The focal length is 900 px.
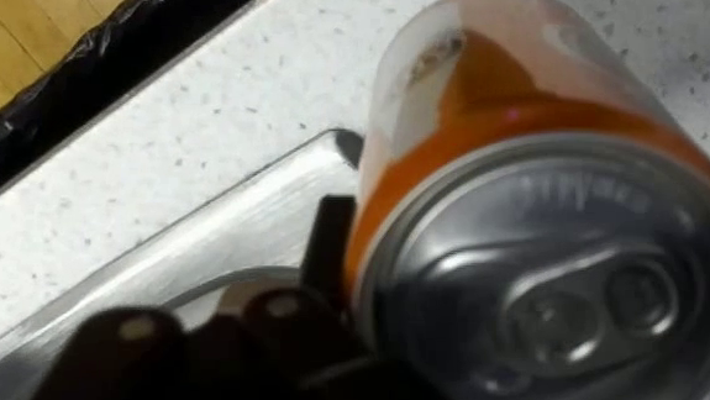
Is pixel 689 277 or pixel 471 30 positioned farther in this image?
pixel 471 30

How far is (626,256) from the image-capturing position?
0.128m

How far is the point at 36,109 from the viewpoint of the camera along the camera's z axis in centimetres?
67.3

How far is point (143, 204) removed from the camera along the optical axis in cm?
29.4

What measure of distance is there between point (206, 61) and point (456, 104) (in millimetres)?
149

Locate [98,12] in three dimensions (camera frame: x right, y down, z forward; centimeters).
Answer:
(-33.9, -24.7, 117.1)

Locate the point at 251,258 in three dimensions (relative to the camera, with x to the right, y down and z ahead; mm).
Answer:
(-34, 19, 296)

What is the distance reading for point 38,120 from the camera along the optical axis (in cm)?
67.7

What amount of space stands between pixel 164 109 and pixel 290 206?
0.050 meters

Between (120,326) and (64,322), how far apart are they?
0.684 feet

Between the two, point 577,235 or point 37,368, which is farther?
point 37,368

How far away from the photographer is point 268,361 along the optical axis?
115 millimetres

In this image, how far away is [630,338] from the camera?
13.2 cm

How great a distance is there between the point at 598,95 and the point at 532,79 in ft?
0.036

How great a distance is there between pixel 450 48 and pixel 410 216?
0.047 metres

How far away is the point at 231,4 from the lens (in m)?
0.632

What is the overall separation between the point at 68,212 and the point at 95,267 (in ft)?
0.070

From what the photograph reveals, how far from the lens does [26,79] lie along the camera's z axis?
122.3 centimetres

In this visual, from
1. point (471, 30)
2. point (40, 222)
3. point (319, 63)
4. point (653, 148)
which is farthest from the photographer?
point (40, 222)

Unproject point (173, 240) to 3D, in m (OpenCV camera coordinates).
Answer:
(-0.060, 0.013, 0.296)

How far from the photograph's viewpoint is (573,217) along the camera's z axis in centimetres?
12.8

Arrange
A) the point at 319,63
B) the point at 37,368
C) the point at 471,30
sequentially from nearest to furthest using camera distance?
1. the point at 471,30
2. the point at 319,63
3. the point at 37,368

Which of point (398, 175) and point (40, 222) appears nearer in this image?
point (398, 175)
